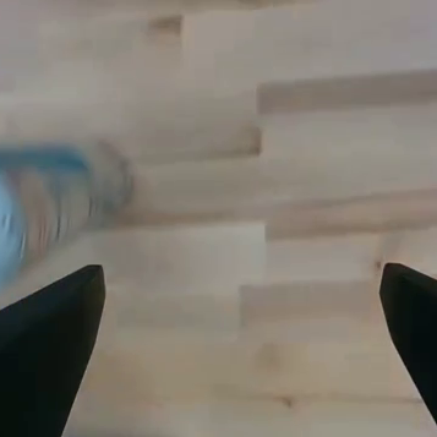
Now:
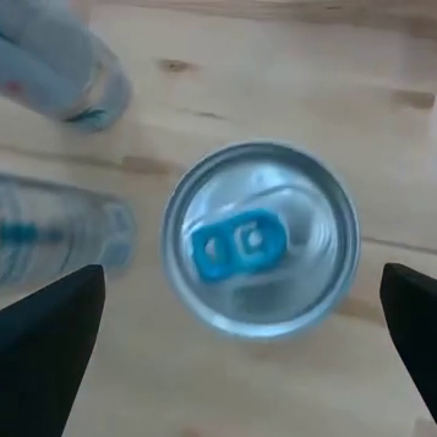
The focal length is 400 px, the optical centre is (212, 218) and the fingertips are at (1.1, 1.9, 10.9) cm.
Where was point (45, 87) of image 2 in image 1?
out of view
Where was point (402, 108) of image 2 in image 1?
[157, 35]
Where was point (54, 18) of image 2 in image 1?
out of view
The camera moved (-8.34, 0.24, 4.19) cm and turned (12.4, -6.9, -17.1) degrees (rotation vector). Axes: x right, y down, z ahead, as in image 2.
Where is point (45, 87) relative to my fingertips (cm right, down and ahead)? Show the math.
Match in image 1: out of view, so can't triangulate
Depth ≈ 19.1 cm
Right of the camera = (x - centre x) × depth / focal length = (45 - 212) × 19.1 / 400 = -8.0 cm
Down from the camera = (y - centre y) × depth / focal length = (87 - 218) × 19.1 / 400 = -6.3 cm
Offset = (right, down, depth) - fingertips = (-8.0, -6.3, 19.1) - (1.1, 1.9, 10.9) = (-9.1, -8.2, 8.2) cm
Would the fingertips close on that exact spot? no
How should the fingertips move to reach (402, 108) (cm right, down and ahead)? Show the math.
Match in image 1: (157, 35)
Lens distortion: small
With the camera's turn undone = (157, 35) rotated by (-12.4, 6.9, 17.1) degrees = (247, 130)
Parallax in x = 247 - 402 = -155 px
Pixels from centre = 247 - 212 = 35 px
Depth = (focal length × move right - pixels from centre × move ahead) / parallax = (400 × (-8.34) - 35 × 4.19) / (-155) = (-3336 - 146.65) / (-155) = -3482.65 / (-155) = 22.5 cm
Right of the camera = (x - centre x) × depth / focal length = (402 - 212) × 22.5 / 400 = 10.7 cm
Down from the camera = (y - centre y) × depth / focal length = (108 - 218) × 22.5 / 400 = -6.2 cm
Offset = (right, down, depth) - fingertips = (10.7, -6.2, 22.5) - (1.1, 1.9, 10.9) = (9.6, -8.1, 11.6) cm
Would the fingertips close on that exact spot? no
